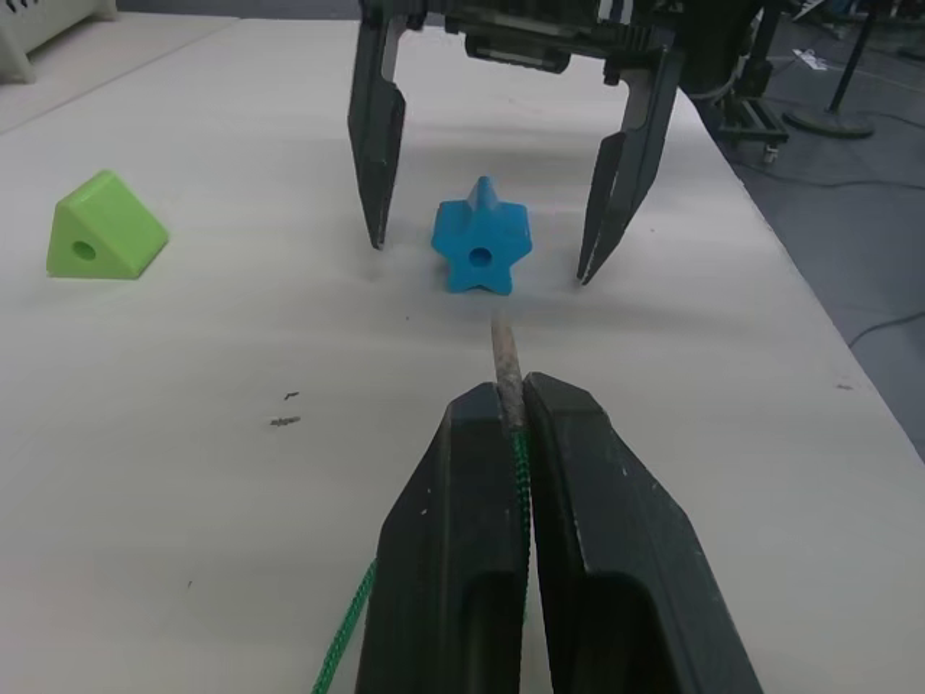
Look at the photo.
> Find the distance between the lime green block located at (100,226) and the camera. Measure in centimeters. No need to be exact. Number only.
19
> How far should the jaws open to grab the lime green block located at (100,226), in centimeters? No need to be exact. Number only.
4
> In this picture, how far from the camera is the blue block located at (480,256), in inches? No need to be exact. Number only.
8
